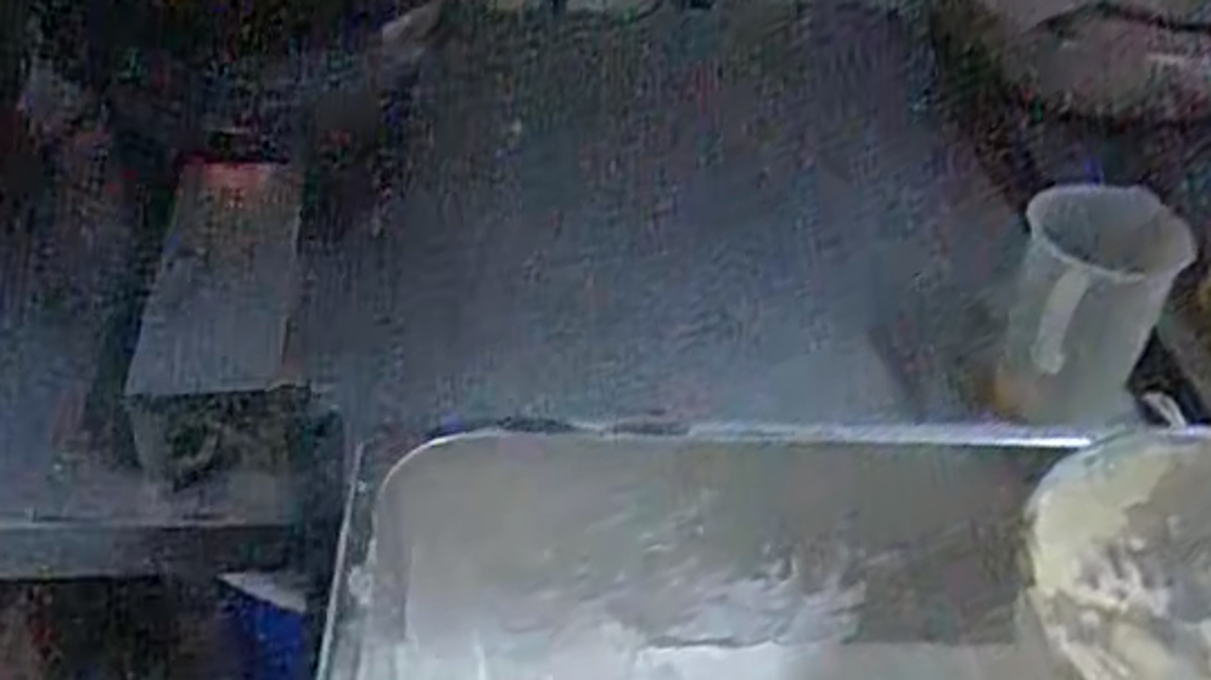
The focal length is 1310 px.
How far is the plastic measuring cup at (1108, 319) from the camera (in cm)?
82.8
